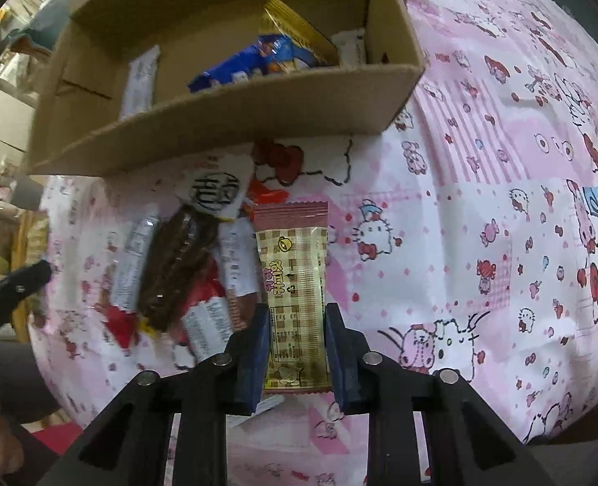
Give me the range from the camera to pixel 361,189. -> About 0.160 metres.
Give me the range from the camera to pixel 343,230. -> About 0.156 metres.
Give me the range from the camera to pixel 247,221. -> About 0.160 metres.
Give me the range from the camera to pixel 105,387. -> About 0.155 metres.
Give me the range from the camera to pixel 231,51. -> About 0.172 metres.
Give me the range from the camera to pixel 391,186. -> About 0.156 metres.
